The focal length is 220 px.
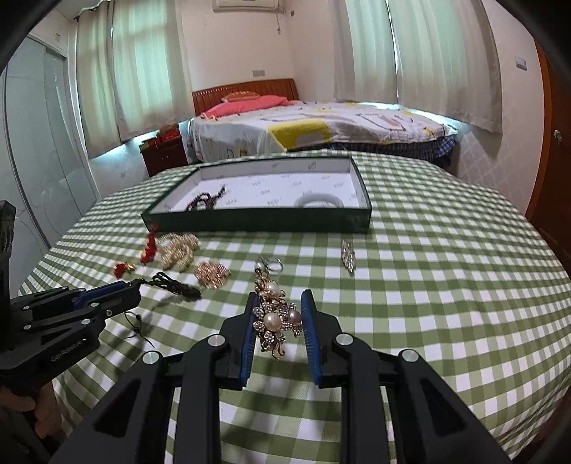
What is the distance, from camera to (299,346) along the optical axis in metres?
0.150

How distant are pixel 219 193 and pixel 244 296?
238mm

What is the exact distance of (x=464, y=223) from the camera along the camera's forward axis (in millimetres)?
238

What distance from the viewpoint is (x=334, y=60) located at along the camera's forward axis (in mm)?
1563

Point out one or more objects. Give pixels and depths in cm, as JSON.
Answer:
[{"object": "pearl brooch", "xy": [277, 318], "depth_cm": 10.5}]

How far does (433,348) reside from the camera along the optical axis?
0.123m

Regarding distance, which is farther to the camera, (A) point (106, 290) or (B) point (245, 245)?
(B) point (245, 245)

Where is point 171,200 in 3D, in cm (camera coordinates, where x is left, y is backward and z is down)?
(19.9, -36.4, -8.3)

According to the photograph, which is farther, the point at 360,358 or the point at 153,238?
the point at 153,238

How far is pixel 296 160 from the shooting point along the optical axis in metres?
0.406

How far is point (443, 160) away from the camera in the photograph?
1156 millimetres

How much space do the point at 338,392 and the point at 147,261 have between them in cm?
26.2

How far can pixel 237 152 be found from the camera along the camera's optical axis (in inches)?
33.77

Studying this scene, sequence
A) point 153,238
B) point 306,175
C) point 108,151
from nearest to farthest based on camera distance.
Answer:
point 153,238 → point 306,175 → point 108,151

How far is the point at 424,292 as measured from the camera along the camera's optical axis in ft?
0.546

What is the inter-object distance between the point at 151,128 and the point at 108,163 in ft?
2.166

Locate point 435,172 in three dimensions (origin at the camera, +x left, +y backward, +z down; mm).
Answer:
(-408, -440, -189)

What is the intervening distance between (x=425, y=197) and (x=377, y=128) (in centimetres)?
64.8
